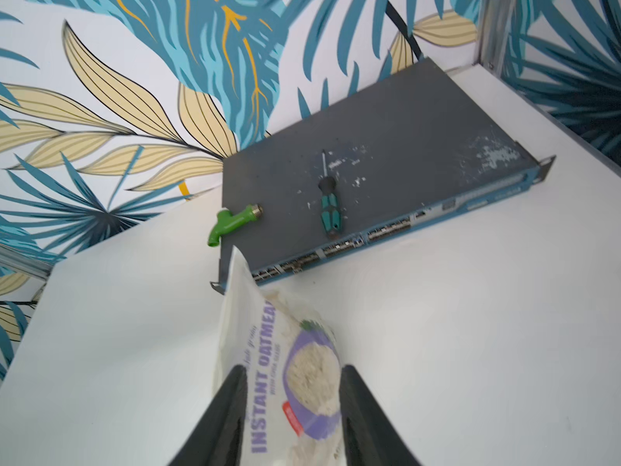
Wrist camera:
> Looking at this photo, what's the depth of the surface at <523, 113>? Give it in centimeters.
41.6 centimeters
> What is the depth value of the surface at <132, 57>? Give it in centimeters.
40.8 centimeters
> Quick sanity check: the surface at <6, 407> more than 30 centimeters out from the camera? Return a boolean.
true
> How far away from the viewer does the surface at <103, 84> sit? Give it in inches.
16.7 inches
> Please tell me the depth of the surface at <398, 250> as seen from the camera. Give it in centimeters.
37.8 centimeters
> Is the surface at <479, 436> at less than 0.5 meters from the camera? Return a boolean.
true
